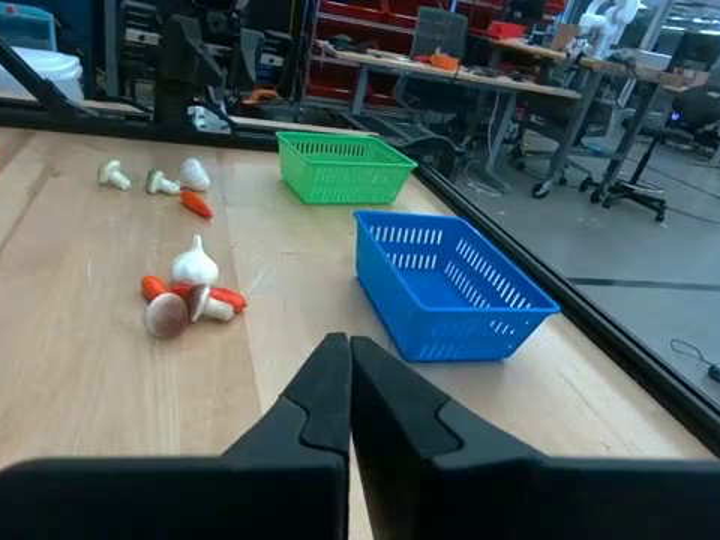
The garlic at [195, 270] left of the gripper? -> Yes
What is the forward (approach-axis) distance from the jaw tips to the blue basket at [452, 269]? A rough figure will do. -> 0.33 meters
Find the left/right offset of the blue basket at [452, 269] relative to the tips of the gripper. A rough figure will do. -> Right: 0.13 meters
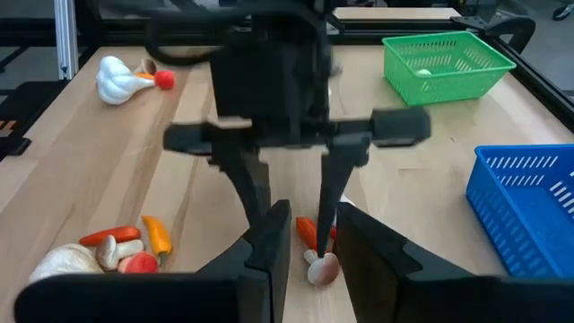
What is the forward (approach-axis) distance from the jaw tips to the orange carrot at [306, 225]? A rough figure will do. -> 0.14 meters
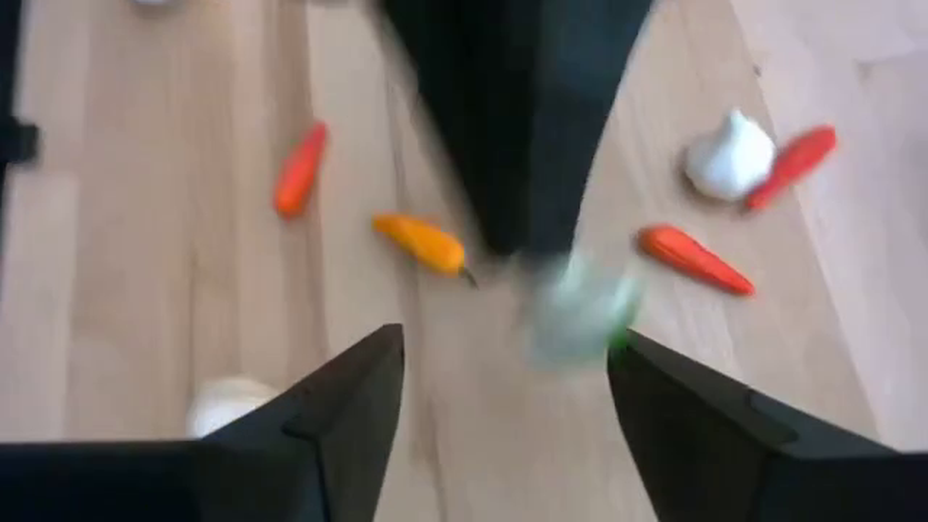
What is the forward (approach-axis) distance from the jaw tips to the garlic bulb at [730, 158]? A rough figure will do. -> 0.11 meters
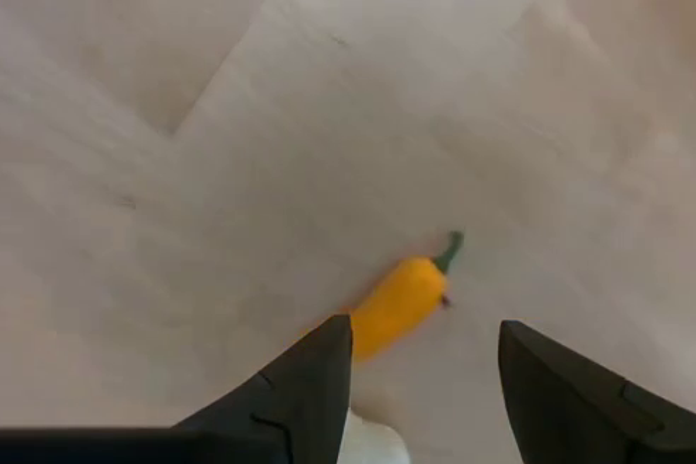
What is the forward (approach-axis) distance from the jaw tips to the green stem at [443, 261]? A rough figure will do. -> 0.04 meters
